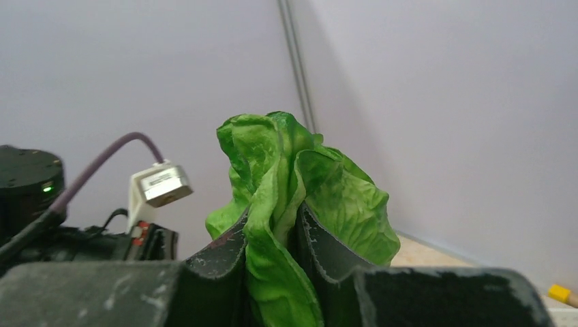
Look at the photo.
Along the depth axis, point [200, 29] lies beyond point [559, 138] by 282 mm.
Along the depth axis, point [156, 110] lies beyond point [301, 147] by 579 mm.
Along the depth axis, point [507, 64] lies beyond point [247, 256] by 402 mm.
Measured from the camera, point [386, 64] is 675 mm away.
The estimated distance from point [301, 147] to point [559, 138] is 536 mm.
